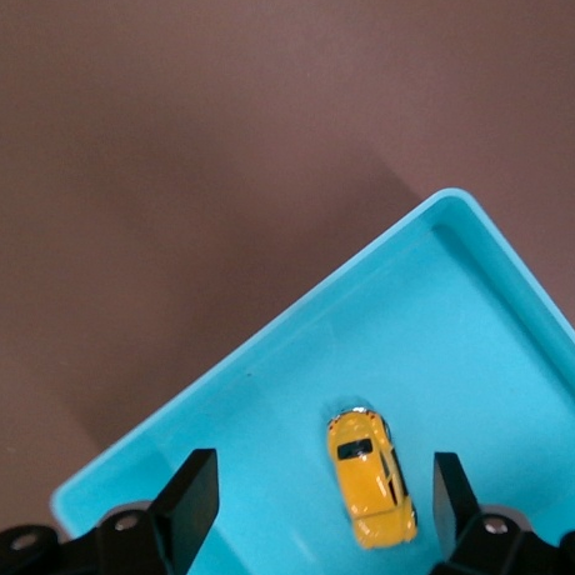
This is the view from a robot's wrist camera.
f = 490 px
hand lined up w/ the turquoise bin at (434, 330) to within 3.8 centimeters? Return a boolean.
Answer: False
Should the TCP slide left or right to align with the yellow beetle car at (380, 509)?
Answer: Right.
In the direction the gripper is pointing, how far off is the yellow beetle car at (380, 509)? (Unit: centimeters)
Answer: 16.0 centimeters.
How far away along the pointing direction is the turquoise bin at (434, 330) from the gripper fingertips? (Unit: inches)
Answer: 7.7 inches.
